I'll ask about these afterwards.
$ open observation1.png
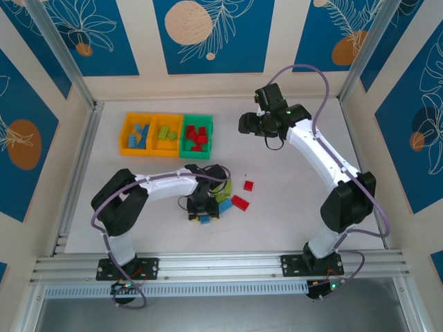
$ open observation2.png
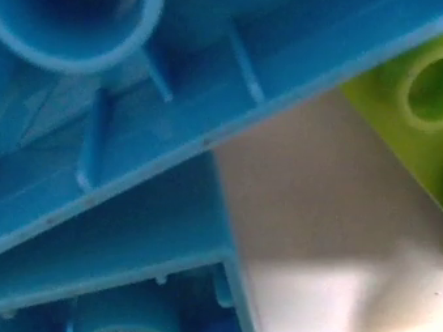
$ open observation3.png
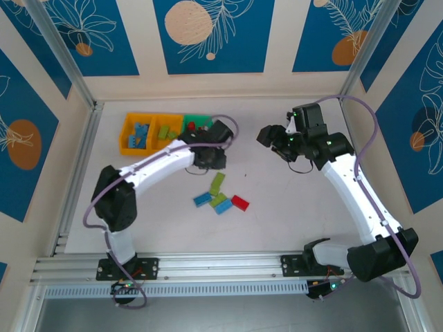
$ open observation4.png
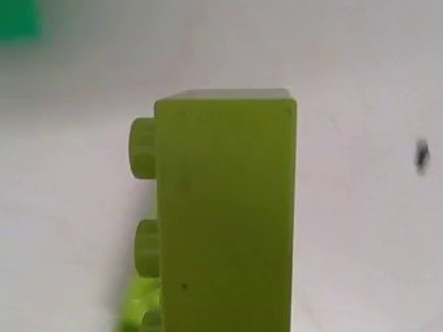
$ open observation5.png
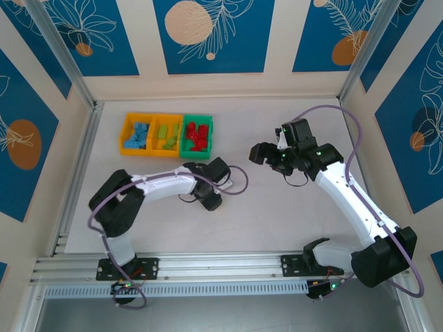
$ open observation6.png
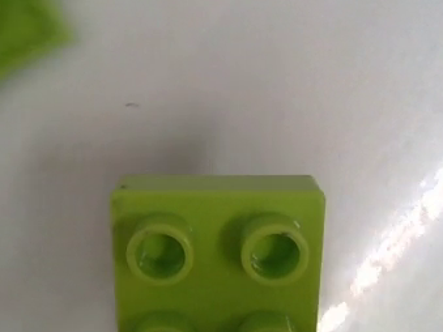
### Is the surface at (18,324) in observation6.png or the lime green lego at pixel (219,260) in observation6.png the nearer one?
The lime green lego at pixel (219,260) in observation6.png.

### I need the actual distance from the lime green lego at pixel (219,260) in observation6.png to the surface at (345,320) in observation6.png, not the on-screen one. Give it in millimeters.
Roughly 57 mm.

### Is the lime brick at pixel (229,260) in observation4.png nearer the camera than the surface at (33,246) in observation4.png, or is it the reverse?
The lime brick at pixel (229,260) in observation4.png.

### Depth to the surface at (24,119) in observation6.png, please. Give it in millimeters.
Roughly 112 mm.

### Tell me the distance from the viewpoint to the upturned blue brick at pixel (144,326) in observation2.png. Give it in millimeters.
Roughly 57 mm.

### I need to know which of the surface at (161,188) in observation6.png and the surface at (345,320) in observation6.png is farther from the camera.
The surface at (345,320) in observation6.png.

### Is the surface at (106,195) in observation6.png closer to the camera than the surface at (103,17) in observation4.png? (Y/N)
Y.

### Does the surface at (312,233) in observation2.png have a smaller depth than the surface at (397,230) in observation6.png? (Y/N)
Y.

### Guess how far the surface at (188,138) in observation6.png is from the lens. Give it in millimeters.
Roughly 113 mm.

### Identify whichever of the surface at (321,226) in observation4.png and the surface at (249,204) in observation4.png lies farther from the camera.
The surface at (321,226) in observation4.png.

